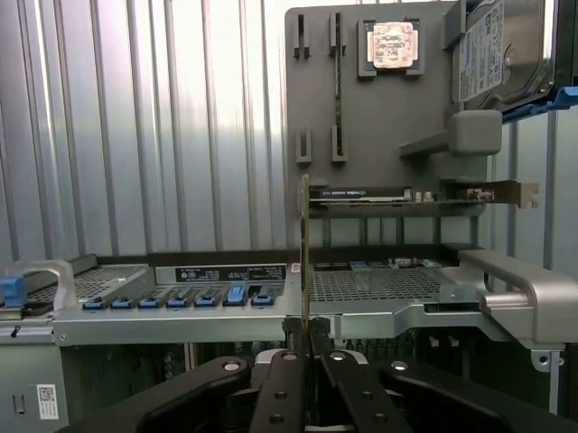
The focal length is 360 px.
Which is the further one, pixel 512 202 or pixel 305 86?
pixel 305 86

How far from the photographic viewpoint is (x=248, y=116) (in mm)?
382

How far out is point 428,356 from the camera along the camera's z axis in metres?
0.376

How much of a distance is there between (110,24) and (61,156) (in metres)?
0.153

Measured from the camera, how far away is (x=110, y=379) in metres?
0.300

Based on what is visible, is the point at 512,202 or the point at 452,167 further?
the point at 452,167

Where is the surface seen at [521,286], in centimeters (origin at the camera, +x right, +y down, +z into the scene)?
(15.5, 4.4, 23.4)

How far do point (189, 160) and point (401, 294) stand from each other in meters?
0.260

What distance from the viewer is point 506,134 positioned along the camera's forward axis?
0.374 meters

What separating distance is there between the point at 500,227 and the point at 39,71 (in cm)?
53.2

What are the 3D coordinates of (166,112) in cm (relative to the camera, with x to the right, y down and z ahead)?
(-13.2, -11.8, 38.5)

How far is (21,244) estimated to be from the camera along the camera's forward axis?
405 millimetres

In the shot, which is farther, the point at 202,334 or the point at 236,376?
the point at 202,334

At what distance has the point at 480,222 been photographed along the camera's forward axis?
1.255ft

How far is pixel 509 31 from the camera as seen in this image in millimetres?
255

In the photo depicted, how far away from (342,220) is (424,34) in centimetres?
20.2

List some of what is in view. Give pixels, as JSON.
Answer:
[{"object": "ram", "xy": [305, 244]}]

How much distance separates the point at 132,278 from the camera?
0.336 meters
